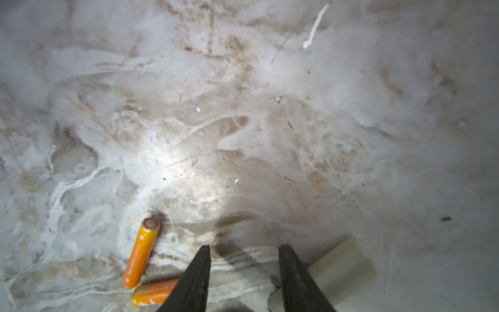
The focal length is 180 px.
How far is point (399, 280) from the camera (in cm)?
9.0
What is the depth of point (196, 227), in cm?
10.3
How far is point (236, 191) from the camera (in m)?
0.10
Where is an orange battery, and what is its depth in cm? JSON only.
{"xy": [149, 225], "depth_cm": 10.0}
